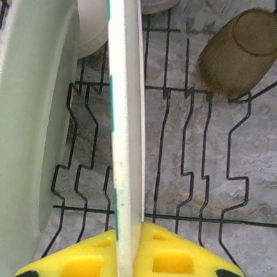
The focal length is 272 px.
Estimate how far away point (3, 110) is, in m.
0.096
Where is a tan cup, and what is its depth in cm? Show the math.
Location: (243, 50)
Endpoints: (219, 30), (266, 74)
Size in the image = sqrt((266 - 219)^2 + (74 - 30)^2) = 64 px
True size ≈ 6.3 cm
Distance = focal length * true size / size in the image = 272 * 6.3 / 64 = 26.8 cm
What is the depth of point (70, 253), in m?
0.072
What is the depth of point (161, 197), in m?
0.321
